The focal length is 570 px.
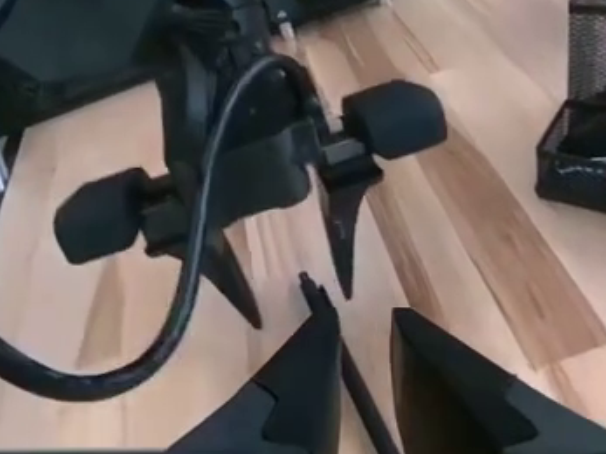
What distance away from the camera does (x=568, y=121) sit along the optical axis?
35.0cm

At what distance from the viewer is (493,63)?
0.453m

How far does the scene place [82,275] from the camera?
0.424 m

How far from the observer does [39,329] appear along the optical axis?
0.397 m

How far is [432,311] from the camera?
313mm

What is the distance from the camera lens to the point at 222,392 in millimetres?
317

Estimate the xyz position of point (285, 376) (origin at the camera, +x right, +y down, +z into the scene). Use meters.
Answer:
(-0.002, 0.020, 0.075)

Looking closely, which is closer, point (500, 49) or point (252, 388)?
point (252, 388)

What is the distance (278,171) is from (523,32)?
1.061ft

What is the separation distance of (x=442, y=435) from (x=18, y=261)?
458mm

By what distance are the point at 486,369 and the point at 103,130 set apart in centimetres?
55.0

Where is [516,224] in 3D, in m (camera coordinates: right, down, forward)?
(0.128, -0.002, 0.336)

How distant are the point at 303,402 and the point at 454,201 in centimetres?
31.5

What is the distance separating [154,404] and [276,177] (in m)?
0.160

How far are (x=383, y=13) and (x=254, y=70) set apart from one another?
0.374 m

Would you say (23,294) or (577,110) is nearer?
(577,110)

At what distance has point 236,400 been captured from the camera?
0.069 meters

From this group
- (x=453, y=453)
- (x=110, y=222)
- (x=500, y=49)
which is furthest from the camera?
(x=500, y=49)

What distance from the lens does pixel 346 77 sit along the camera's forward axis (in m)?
0.502

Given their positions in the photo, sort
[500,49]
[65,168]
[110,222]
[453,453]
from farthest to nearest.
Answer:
[65,168]
[500,49]
[110,222]
[453,453]

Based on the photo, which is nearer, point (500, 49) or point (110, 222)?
point (110, 222)

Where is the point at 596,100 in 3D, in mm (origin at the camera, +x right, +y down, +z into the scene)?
(177, -76, 335)

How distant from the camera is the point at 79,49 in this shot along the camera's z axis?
7.07 inches
